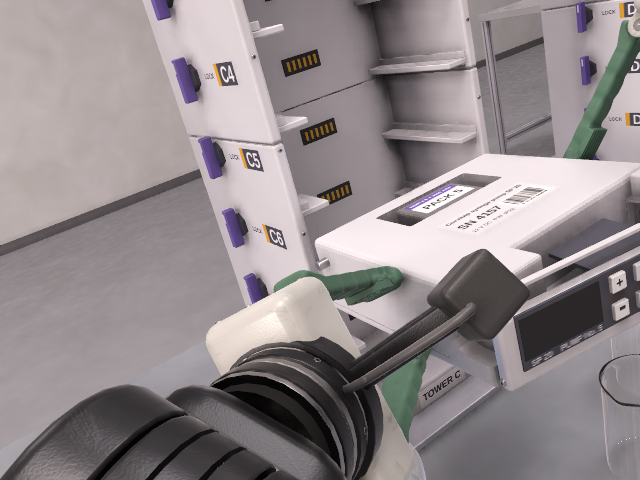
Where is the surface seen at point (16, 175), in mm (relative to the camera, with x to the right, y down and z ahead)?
(-2369, -503, 4589)

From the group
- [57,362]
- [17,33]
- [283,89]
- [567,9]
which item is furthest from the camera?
[17,33]

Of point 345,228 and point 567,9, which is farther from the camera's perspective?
point 567,9

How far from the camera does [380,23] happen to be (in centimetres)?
67.9

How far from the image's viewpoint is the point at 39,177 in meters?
4.680

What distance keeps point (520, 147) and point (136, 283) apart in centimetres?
257.2

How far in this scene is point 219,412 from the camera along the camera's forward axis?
0.196 meters

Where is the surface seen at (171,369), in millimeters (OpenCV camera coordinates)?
(-227, 198, 900)

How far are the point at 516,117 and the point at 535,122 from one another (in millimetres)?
912

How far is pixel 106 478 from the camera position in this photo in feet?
0.448

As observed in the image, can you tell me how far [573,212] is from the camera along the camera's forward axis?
402mm

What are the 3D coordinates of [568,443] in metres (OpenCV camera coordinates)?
(0.245, 0.200, 0.579)

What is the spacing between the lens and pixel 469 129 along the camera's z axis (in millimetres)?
627

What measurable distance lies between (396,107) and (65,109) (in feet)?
15.059

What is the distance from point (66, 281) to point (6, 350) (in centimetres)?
79.1

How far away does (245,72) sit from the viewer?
18.80 inches

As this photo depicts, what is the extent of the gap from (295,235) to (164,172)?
4.920m

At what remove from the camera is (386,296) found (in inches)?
16.57

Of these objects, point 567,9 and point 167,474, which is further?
point 567,9

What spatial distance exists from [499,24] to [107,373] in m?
6.383

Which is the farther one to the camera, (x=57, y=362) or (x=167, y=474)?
(x=57, y=362)

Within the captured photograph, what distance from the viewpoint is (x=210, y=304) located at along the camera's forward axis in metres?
2.847

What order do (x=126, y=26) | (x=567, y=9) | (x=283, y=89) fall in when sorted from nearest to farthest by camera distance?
(x=283, y=89)
(x=567, y=9)
(x=126, y=26)
